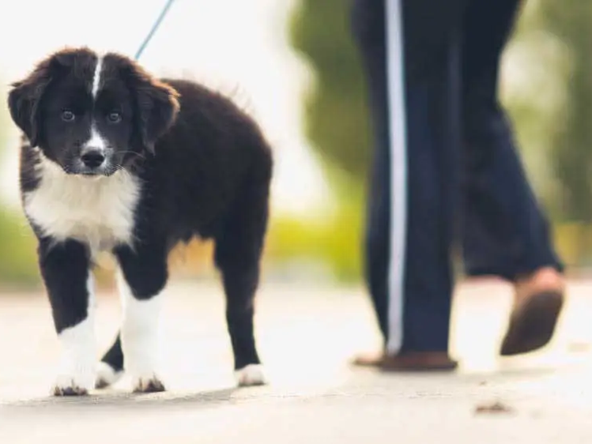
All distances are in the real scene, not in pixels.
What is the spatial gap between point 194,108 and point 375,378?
4.11 feet

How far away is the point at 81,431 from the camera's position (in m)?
3.84

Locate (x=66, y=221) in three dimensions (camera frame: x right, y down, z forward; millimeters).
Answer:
(-772, -1, 4891)

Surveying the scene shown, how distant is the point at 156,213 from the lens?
4.99m

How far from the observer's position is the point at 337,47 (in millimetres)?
27162

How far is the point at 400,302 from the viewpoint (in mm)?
5963

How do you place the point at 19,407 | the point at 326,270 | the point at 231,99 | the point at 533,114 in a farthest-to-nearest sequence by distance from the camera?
the point at 533,114 > the point at 326,270 > the point at 231,99 > the point at 19,407

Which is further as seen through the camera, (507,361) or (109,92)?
(507,361)

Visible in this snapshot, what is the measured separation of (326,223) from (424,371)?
1913cm

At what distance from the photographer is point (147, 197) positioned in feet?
16.3

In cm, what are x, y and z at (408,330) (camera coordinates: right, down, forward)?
(45, 44, 594)

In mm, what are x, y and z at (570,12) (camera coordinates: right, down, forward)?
(5695, -4361, 30594)

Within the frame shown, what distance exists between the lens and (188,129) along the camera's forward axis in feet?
17.3

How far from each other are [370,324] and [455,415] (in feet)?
21.4

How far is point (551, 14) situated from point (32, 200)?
26.9 m

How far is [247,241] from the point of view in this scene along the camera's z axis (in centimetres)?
567

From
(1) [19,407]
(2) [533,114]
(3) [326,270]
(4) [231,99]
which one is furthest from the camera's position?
(2) [533,114]

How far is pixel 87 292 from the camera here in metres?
4.98

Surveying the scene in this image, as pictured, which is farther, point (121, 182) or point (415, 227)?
point (415, 227)

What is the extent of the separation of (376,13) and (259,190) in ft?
3.04

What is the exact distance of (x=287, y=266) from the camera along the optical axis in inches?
987

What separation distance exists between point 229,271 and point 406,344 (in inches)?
32.2
